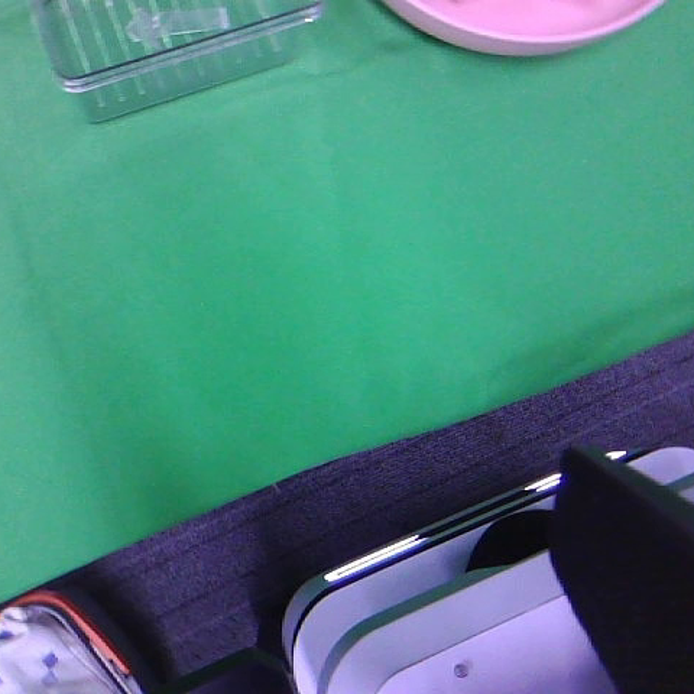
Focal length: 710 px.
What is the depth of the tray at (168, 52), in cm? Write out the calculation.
Physical size ≈ 12.3 cm
Opposite edges: (49, 60), (284, 60)
Apparent size = 284 - 49 = 235 px
Depth = focal length * physical size / apparent size = 710 * 12.3 / 235 = 37.2 cm
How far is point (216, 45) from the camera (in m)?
0.348
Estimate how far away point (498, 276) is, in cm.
37.3
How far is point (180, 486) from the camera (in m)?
0.340
